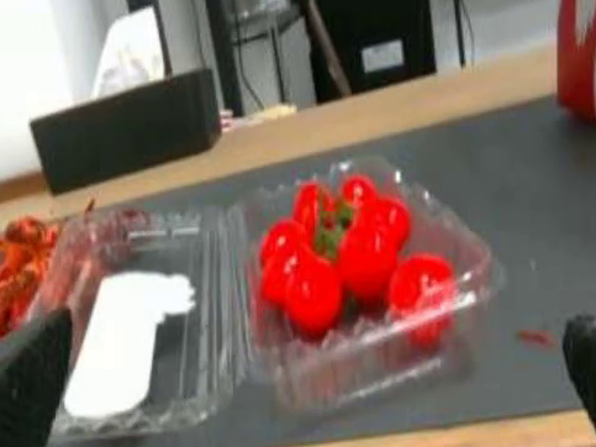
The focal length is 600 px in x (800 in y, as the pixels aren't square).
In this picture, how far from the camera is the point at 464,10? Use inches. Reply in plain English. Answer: Measured from the camera, the point at 464,10 is 106.4 in away.
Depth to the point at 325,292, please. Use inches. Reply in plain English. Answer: The estimated depth of the point at 325,292 from the camera is 11.4 in.
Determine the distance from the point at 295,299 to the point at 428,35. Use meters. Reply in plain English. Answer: The direct distance between the point at 295,299 and the point at 428,35 works out to 2.551 m.
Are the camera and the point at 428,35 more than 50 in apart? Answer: Yes
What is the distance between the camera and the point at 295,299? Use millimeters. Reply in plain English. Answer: The z-distance from the camera to the point at 295,299 is 290 mm.
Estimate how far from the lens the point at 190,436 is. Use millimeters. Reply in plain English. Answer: From the viewpoint of this photo, the point at 190,436 is 248 mm away.
